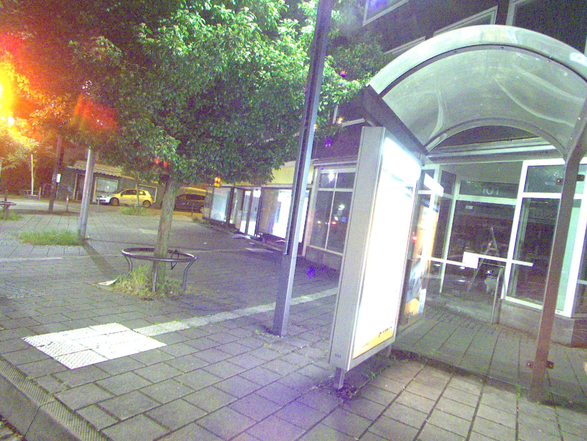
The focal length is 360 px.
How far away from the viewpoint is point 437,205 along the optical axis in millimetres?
8298

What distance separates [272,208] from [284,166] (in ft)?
30.3

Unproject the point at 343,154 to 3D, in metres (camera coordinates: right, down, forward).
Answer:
(1.64, -2.07, 11.88)

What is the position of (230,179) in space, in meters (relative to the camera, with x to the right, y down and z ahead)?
(-1.06, -0.67, 6.26)

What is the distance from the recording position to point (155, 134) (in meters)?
4.72

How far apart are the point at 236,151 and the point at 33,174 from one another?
26710 mm

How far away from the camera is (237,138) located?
19.4 feet

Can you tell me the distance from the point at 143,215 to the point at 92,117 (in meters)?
18.9

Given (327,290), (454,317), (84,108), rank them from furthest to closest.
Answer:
1. (327,290)
2. (454,317)
3. (84,108)

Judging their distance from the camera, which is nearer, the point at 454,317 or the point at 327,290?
the point at 454,317

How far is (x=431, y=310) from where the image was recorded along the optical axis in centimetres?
688

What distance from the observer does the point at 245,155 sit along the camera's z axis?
249 inches

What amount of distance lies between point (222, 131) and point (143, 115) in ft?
4.14

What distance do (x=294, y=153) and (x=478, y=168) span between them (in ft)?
14.7

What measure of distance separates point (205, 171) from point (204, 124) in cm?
71

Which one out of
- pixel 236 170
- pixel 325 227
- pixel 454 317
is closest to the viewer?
pixel 236 170

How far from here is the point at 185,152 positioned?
580 centimetres

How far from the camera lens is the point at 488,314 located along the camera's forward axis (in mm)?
6772

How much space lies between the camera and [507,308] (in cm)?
647

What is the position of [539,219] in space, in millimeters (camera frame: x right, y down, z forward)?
(10597, -39, 15162)

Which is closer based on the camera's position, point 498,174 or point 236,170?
point 236,170

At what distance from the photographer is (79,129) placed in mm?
5585
